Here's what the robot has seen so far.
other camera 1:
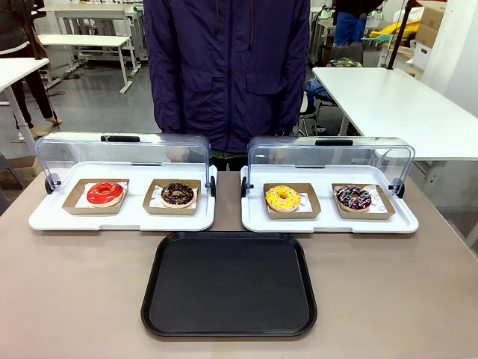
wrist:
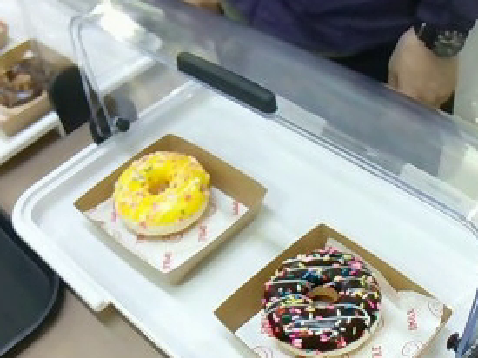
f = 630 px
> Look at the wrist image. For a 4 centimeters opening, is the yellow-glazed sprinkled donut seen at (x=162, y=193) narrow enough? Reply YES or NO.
NO.
